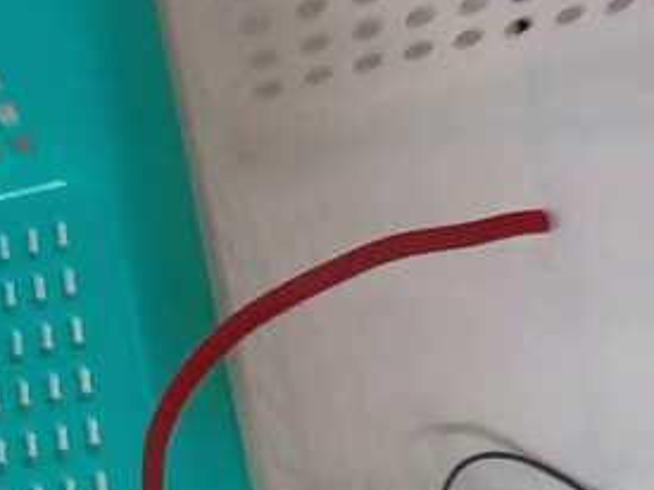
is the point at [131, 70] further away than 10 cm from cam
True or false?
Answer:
True.
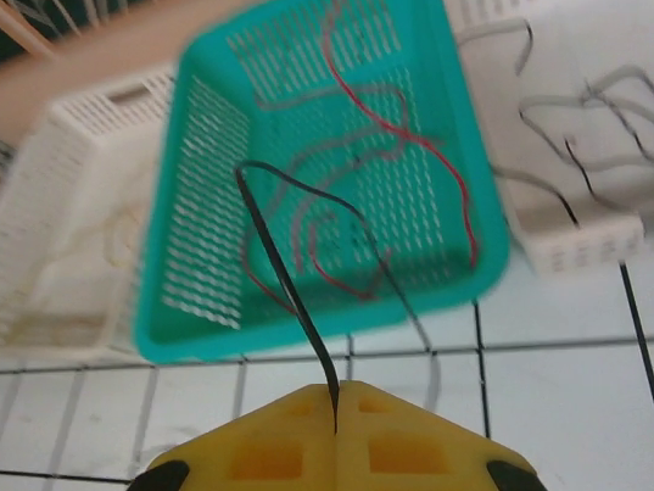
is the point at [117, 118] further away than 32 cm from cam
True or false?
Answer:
True.
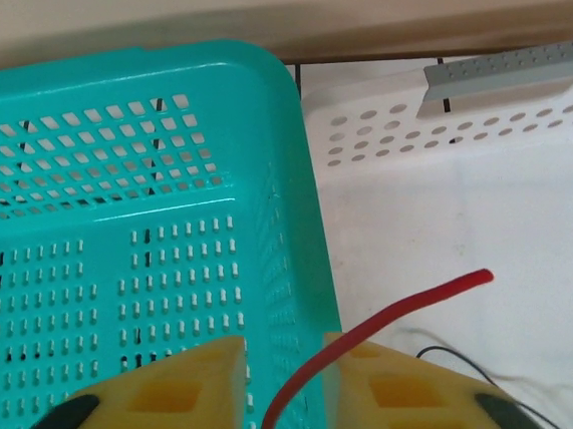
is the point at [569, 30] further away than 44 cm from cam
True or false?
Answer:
False.
